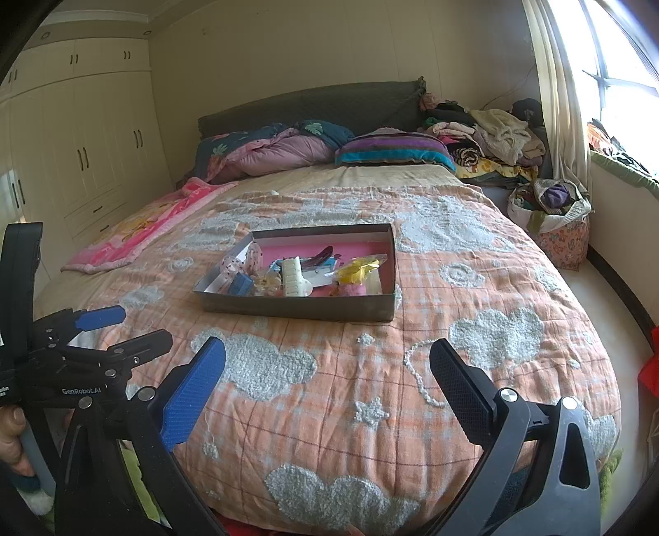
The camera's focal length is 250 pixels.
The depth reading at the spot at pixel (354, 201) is 74.6cm.
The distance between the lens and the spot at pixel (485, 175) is 134.1cm.
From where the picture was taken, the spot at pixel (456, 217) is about 55.4cm away.
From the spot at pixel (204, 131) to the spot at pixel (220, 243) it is 220.4cm.
